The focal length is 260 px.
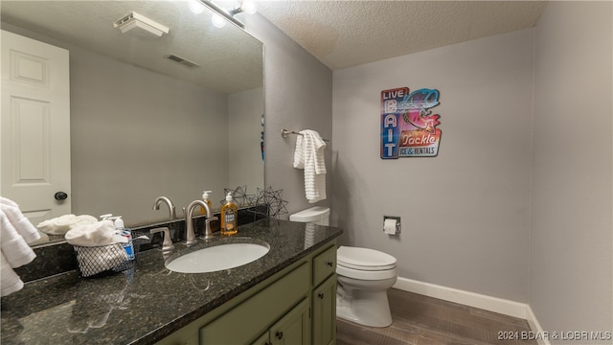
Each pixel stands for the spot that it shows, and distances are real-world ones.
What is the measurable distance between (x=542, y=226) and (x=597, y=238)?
2.50 feet

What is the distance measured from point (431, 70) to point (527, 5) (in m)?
0.72

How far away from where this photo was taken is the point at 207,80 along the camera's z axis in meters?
1.46

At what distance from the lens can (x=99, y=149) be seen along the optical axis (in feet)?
3.32

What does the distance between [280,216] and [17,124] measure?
1461mm

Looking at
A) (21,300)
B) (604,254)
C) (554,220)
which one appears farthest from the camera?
(554,220)

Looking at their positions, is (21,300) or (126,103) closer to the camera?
(21,300)

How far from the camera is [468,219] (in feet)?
7.15

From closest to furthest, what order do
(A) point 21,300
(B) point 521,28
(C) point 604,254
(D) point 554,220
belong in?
1. (A) point 21,300
2. (C) point 604,254
3. (D) point 554,220
4. (B) point 521,28

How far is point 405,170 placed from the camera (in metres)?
2.41

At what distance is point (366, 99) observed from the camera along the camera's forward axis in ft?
8.46

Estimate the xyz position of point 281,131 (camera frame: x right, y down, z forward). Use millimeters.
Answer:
(-195, -313, 1991)

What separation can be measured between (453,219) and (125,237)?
2.33m

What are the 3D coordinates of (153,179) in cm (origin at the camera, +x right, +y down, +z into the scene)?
(-71, 3, 120)

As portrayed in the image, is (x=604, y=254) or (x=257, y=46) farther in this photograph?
(x=257, y=46)

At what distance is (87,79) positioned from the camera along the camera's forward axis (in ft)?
3.20

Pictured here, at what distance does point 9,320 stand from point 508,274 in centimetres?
276

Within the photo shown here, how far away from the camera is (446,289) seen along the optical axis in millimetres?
2260

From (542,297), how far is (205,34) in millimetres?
2645

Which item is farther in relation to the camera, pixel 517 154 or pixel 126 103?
pixel 517 154

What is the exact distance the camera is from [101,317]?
625mm

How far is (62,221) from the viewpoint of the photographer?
90cm

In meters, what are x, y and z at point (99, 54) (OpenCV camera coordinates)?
(-0.81, -0.46, 1.02)
